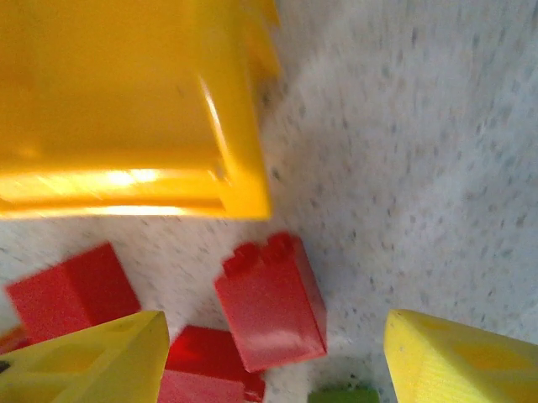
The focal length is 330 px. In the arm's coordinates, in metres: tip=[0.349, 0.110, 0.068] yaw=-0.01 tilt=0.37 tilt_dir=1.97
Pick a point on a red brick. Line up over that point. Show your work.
Red brick: pixel (273, 302)
Spot straight below the gripper: (285, 293)
Error right in the image ≈ -0.004 m
Error up in the image ≈ -0.004 m
Image right, in the arm's axes = (cos(yaw), sin(yaw)) = (cos(-0.01), sin(-0.01)) = (1.000, -0.010)
Image up, in the arm's axes = (-sin(yaw), cos(yaw)) = (0.010, 1.000)
Move = error right × image right + error up × image up = -0.004 × (1.000, -0.010) + (-0.004) × (0.010, 1.000) = (-0.004, -0.004) m
New position = tip + move = (0.349, 0.110) + (-0.004, -0.004) = (0.345, 0.106) m
Length of the move = √((-0.004)² + (-0.004)²) = 0.006 m
Lined up before moving (within 0.02 m)? 0.006 < 0.02, so yes
